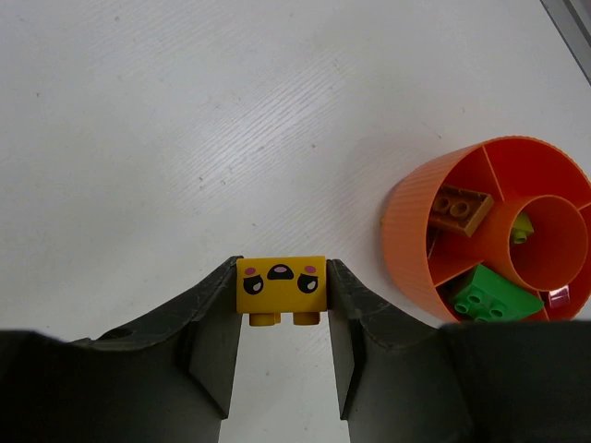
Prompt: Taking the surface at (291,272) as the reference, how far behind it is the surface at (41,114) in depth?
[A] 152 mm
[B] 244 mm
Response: A

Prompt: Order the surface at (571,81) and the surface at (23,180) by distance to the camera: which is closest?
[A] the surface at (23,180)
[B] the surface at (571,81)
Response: A

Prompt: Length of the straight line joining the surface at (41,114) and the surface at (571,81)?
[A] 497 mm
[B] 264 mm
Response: A

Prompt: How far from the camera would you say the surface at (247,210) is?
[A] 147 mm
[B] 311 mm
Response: B

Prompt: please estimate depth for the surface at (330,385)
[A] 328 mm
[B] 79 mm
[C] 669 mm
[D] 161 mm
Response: A

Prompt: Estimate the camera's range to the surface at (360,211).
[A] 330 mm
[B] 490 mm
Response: A

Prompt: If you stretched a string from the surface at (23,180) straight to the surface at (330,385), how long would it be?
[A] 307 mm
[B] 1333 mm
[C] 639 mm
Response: A

